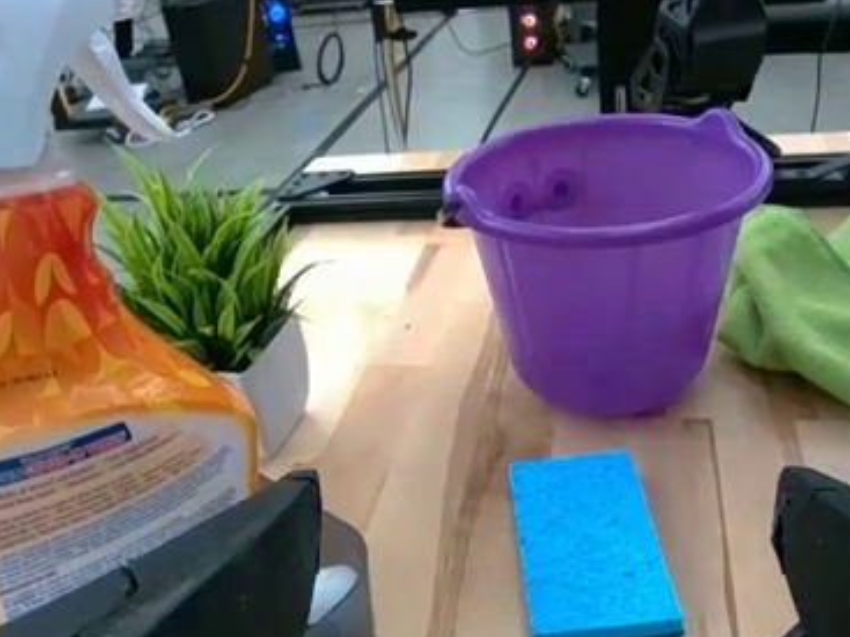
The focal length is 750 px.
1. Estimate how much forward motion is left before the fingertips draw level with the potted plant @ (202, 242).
273 mm forward.
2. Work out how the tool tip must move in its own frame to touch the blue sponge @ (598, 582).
The fingertips need to go 38 mm to the right, 138 mm down and 171 mm forward.
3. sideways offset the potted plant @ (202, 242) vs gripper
Around 151 mm to the left.
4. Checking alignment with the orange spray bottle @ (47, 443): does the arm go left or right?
The answer is left.
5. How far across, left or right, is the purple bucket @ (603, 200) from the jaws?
Estimate: 63 mm to the right.
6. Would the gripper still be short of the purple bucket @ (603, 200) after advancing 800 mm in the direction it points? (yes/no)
No.
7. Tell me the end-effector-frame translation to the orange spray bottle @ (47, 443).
In the end effector's own frame, reaching the orange spray bottle @ (47, 443) takes a move of 133 mm to the left, 36 mm down and 93 mm forward.
